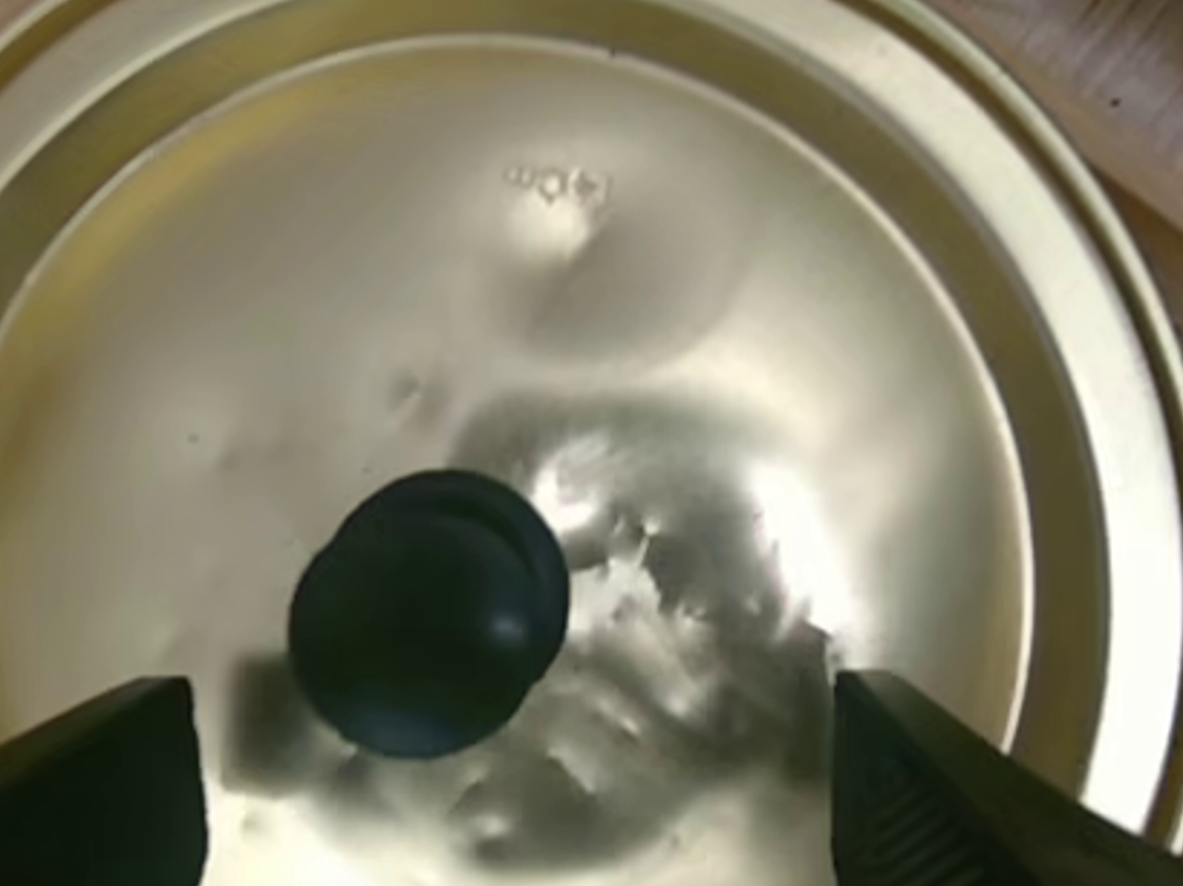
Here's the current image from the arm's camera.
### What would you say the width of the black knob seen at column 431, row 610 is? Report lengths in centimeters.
Close to 2.3 cm.

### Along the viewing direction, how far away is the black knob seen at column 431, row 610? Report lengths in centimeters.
I'd say 10.3 cm.

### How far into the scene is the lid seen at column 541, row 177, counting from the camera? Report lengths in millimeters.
Estimated at 134 mm.

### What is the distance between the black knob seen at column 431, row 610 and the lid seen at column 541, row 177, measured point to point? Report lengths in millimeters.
I'd say 57 mm.

